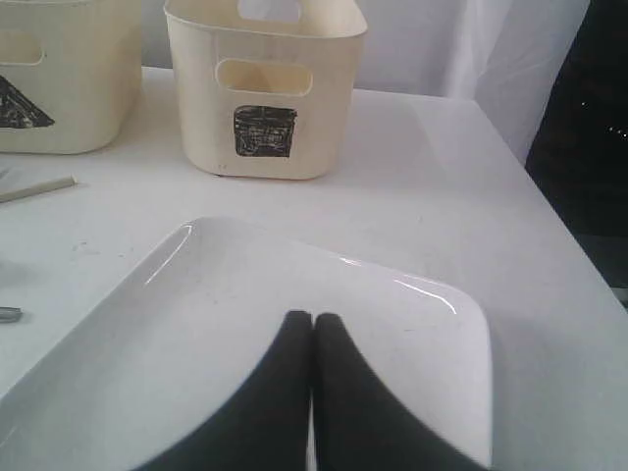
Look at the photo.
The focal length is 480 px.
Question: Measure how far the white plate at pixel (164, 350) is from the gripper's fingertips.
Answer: 21.5 centimeters.

